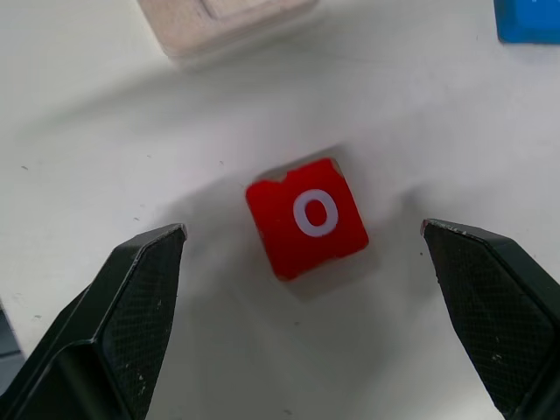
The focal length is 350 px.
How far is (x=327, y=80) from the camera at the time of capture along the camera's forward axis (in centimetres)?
12.0

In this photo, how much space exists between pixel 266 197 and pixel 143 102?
52 millimetres

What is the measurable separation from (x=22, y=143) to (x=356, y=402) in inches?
5.27

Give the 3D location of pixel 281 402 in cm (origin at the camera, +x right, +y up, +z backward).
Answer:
(0.2, -6.0, -10.6)

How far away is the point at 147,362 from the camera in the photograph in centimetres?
7.1

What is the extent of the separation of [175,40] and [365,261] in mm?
95

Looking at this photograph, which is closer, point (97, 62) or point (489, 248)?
point (489, 248)

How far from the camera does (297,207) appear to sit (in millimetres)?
103

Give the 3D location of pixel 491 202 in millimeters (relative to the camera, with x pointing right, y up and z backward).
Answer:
(77, 2, -122)

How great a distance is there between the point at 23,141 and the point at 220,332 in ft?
0.28

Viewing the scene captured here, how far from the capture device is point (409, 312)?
11.1 centimetres

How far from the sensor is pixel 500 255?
0.232 ft

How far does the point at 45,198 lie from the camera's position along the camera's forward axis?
0.353 ft

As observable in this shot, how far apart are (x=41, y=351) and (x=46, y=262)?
0.203 ft

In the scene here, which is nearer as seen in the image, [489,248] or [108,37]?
[489,248]

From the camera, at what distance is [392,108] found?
0.401ft

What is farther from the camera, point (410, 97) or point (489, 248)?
point (410, 97)

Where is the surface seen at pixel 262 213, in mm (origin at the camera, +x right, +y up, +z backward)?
(-4, -1, -103)

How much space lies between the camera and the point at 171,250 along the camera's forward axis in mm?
87

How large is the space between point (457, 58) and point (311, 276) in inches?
3.81

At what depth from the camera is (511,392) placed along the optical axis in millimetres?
66
